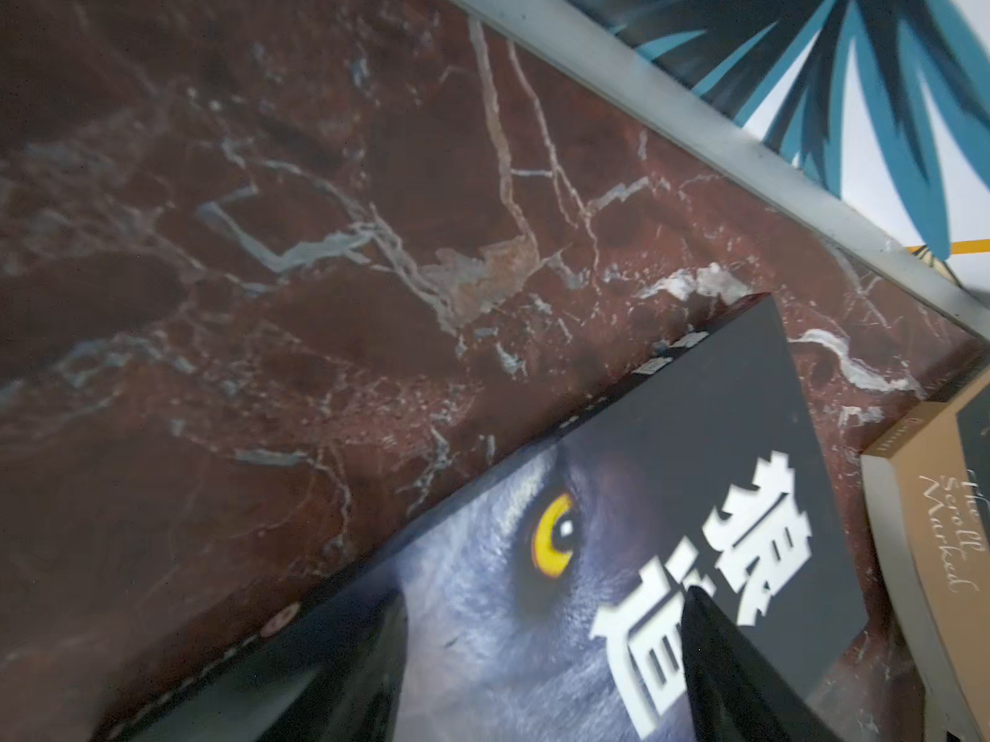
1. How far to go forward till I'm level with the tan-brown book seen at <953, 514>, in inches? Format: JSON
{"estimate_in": 3.8}
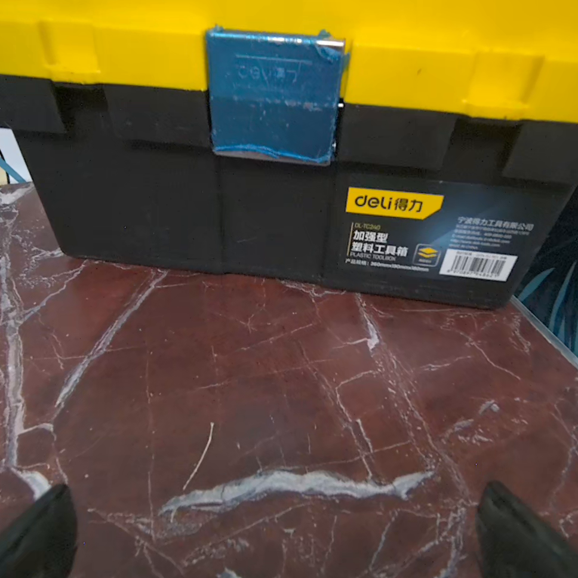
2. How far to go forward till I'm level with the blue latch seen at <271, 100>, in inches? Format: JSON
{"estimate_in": 6.0}
